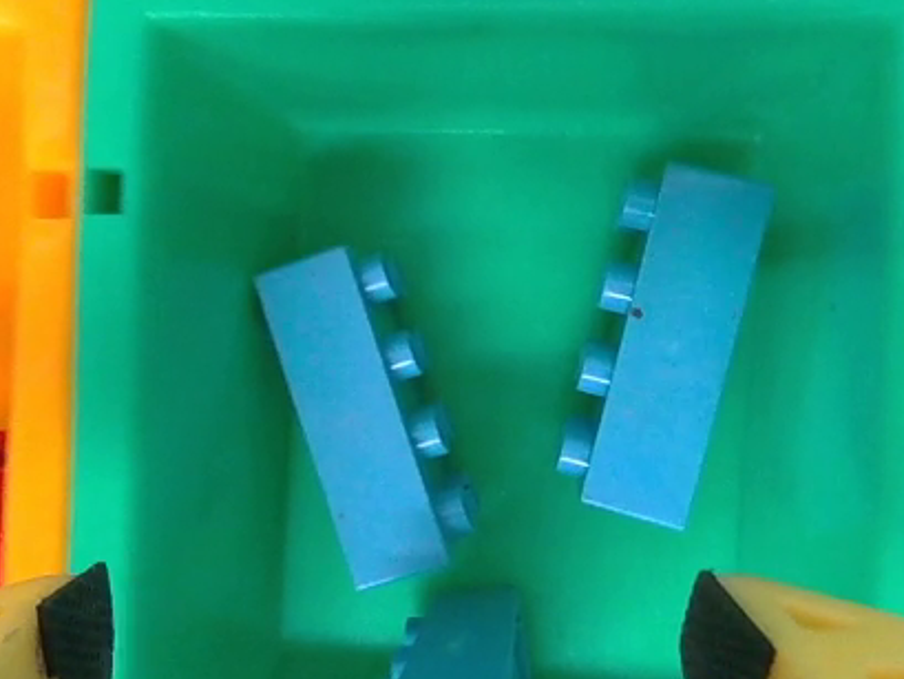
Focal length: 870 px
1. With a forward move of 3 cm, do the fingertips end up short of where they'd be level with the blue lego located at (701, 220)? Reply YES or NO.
YES
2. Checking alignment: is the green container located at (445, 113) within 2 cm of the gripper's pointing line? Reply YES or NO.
NO
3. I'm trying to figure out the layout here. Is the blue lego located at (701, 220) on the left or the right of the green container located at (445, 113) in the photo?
right
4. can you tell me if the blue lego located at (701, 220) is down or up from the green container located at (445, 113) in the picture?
down
